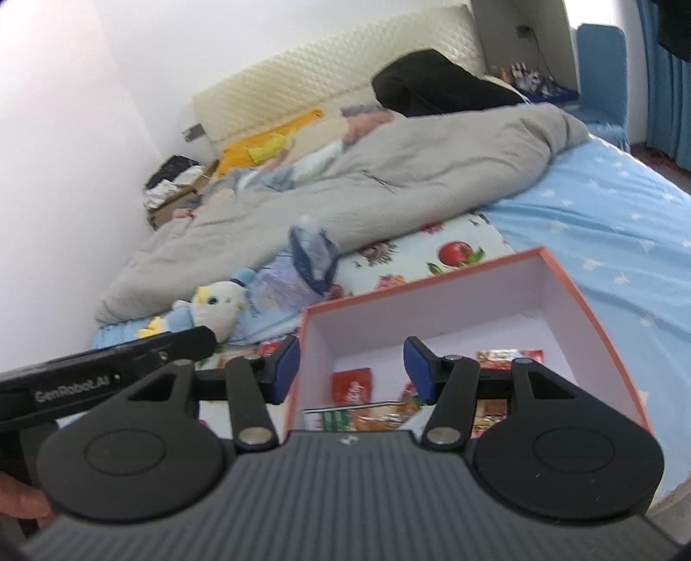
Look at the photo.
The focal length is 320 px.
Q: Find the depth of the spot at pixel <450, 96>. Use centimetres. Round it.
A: ~96 cm
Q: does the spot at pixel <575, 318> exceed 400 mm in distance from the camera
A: No
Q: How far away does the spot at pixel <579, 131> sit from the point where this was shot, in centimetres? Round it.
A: ~69 cm
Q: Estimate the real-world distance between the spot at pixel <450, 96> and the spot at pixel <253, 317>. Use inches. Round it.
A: ~37 in
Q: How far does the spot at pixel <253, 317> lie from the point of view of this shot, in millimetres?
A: ~560 mm
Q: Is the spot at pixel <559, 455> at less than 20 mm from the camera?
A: No
